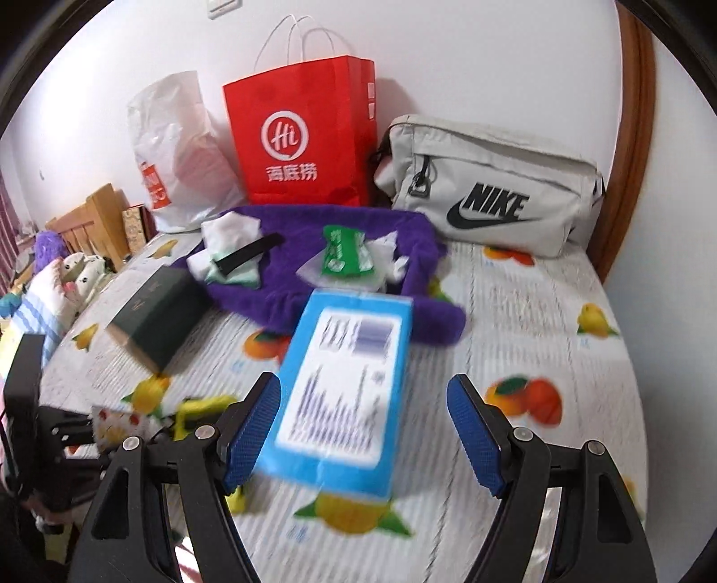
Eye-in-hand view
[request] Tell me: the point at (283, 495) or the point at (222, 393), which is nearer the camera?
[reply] point at (283, 495)
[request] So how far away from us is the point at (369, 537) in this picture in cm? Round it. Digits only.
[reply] 14
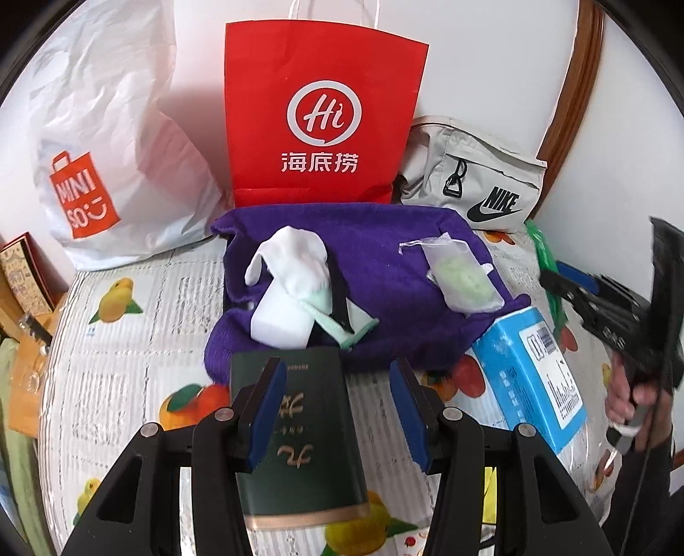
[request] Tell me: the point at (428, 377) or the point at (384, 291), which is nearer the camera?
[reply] point at (428, 377)
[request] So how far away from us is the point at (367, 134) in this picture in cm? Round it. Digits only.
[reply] 27
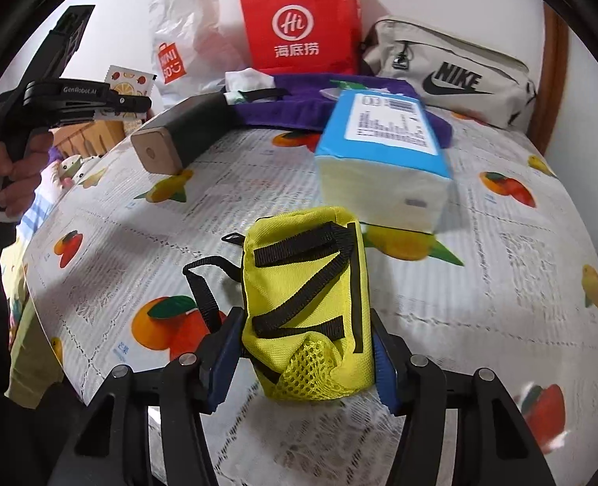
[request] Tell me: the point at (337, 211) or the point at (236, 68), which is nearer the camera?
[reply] point at (337, 211)
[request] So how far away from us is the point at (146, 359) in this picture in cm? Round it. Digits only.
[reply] 12
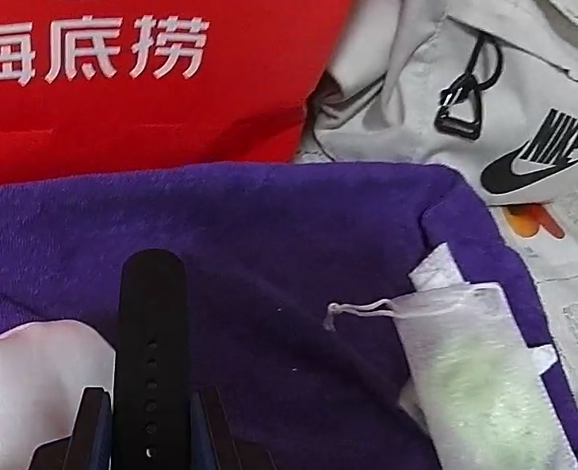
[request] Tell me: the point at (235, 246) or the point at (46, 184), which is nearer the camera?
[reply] point at (46, 184)
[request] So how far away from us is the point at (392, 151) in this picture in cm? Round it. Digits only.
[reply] 28
